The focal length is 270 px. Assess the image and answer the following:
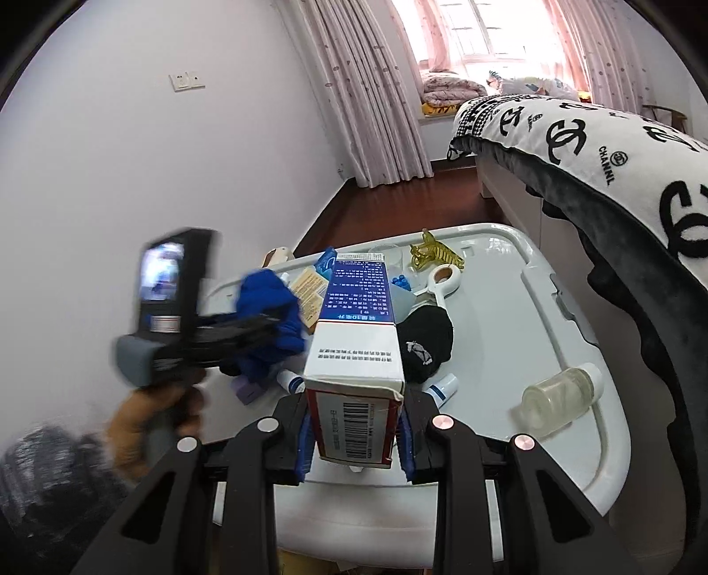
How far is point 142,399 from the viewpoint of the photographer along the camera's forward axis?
0.418 feet

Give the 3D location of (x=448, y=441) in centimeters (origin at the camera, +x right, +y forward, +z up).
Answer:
(2.6, 6.7, -3.9)

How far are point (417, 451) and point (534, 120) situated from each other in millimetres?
576

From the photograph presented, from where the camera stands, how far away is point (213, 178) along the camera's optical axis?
762mm

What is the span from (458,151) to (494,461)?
145.4 cm

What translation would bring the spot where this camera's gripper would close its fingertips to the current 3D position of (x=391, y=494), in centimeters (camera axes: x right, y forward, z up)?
(2.5, 4.1, -10.7)

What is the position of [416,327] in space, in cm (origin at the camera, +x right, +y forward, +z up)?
(5.3, 24.2, -2.0)

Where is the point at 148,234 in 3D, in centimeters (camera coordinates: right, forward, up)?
(-54.9, 53.9, 18.8)

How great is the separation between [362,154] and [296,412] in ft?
6.557

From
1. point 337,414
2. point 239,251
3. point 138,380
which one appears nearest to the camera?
point 337,414

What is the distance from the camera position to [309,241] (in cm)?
137.2

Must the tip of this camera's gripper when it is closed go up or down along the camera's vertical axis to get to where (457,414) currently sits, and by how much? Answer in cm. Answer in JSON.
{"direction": "down", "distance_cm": 5.5}

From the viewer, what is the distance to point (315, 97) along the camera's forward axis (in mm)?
1509

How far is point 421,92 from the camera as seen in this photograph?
4.768 feet

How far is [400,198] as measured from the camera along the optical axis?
163.1 cm

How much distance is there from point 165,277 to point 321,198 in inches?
60.82

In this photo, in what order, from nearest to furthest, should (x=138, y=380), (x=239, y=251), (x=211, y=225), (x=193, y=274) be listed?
(x=138, y=380), (x=193, y=274), (x=211, y=225), (x=239, y=251)

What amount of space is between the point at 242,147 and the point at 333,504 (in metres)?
1.157

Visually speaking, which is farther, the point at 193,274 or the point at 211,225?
the point at 211,225

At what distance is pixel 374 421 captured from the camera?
0.087 meters

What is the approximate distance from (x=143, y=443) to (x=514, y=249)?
1.564 ft

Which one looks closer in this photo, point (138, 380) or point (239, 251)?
point (138, 380)

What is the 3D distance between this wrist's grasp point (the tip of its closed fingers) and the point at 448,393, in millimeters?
118

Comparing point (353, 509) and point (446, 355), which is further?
point (446, 355)

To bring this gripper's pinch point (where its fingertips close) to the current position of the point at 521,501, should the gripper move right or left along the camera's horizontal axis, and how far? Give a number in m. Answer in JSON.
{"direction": "right", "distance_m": 0.039}

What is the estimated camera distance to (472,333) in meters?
0.266

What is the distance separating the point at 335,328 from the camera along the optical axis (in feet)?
0.331
